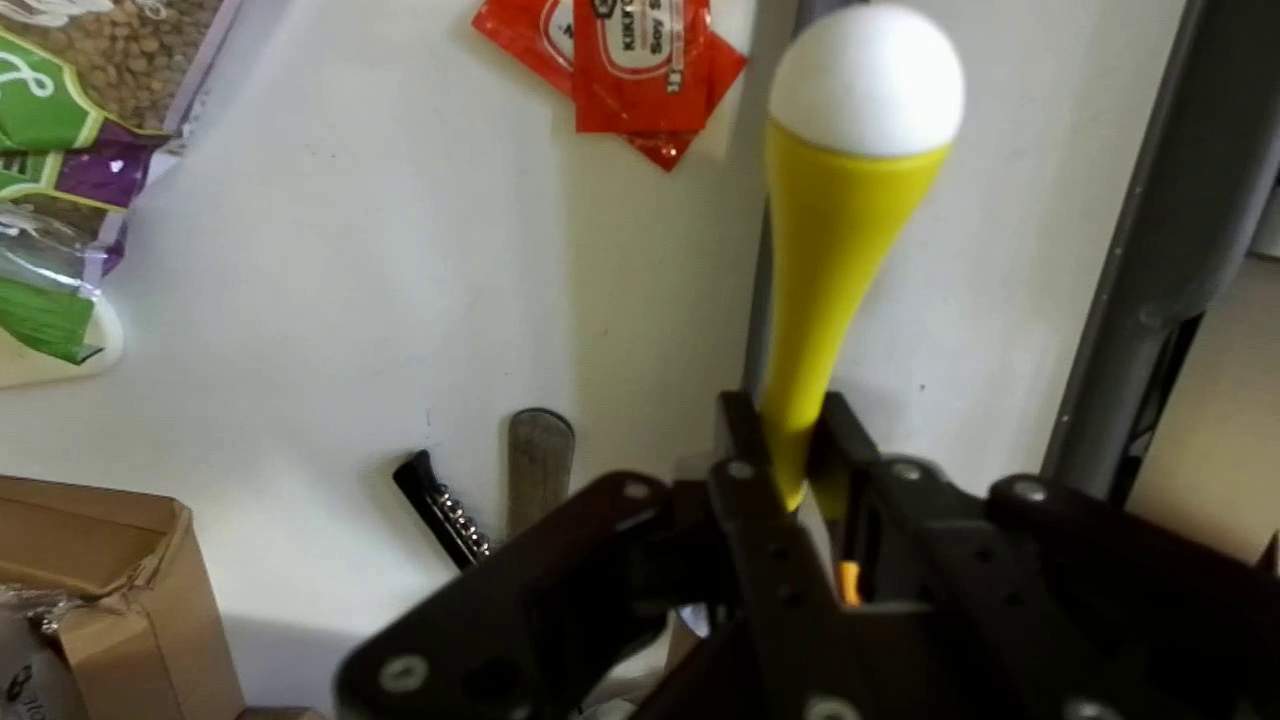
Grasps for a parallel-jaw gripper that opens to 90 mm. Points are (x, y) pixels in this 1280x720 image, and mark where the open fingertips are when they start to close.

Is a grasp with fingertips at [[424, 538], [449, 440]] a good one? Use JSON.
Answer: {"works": false, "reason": "slips"}

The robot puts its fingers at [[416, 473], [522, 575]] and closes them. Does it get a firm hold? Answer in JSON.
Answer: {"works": false, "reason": "finger_hits_object"}

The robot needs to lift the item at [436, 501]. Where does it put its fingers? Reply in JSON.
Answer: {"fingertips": [[411, 516], [476, 484]]}

